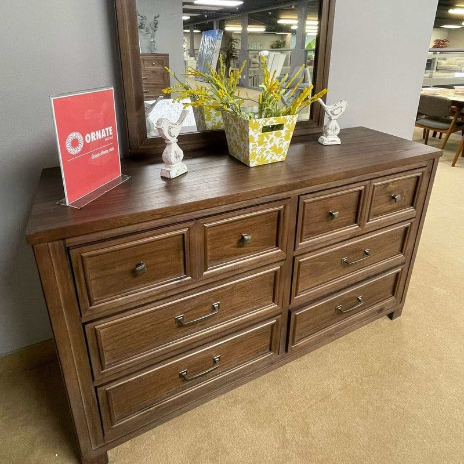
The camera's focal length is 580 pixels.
Edge to edge, how wide is the floral print planter? Answer in m. Use a full sentence. The true width of the floral print planter is 0.20 m.
Out of the red sign and the floral print planter, which is closer in? Use a full sentence. For the red sign versus the floral print planter, closer to the camera is the red sign.
how long the deep drawer seen at (179, 323) is? Answer in m. Use a full sentence. The span of the deep drawer seen at (179, 323) along its longest direction is 0.59 m.
Length of the red sign? Answer in m. Use a full sentence. The actual length of the red sign is close to 0.27 m.
Distance of the floral print planter seen at (258, 138) relative to the deep drawer seen at (179, 323)? Answer in m. Use a full sentence. A string stretched from the deep drawer seen at (179, 323) to the floral print planter seen at (258, 138) would measure 0.60 m.
